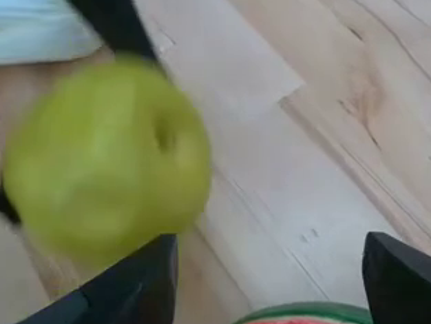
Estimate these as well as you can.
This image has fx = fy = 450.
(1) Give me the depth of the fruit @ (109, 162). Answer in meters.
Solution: I'd say 0.142 meters.
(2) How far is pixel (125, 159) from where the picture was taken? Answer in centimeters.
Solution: 14.4 centimeters from the camera.
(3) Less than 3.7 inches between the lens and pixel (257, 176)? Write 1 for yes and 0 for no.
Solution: 0
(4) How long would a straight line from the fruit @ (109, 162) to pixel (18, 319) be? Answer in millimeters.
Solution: Roughly 123 millimeters in a straight line.
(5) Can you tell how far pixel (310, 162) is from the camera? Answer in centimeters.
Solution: The camera is 23.3 centimeters from pixel (310, 162).
